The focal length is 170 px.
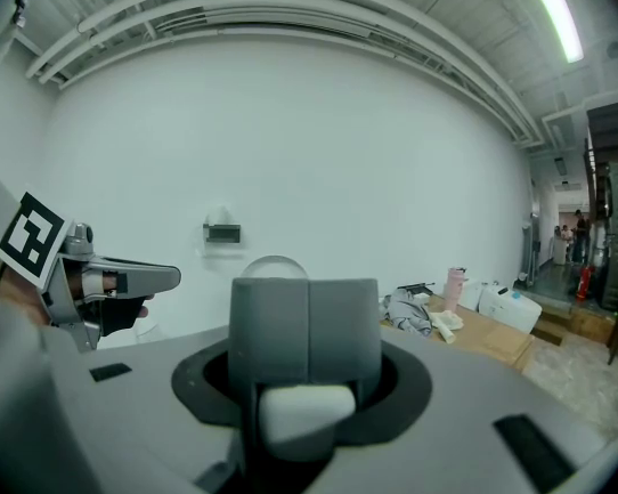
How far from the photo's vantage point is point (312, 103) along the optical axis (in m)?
0.862

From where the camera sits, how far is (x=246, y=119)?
0.801 metres

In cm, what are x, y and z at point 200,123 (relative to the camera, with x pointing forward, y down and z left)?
(74.6, -70.9, 63.0)

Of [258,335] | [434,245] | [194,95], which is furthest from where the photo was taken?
[434,245]

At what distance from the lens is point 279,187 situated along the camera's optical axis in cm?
89.3

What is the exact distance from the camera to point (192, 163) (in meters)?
0.773

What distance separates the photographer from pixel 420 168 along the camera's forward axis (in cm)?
105.8

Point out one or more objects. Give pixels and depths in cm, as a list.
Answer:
- lid [270, 268]: 75.7 cm

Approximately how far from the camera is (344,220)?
0.984m

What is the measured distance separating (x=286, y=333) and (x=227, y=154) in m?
1.019

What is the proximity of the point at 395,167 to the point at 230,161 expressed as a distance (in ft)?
3.369

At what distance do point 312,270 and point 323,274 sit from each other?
0.066 metres

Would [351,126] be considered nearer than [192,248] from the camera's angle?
No

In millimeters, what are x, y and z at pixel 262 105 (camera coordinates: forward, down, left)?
(806, -834, 267)

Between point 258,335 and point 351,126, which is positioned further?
point 351,126

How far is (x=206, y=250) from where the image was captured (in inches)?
33.66

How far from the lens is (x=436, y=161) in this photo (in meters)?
1.087

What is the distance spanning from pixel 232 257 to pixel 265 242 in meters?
0.201
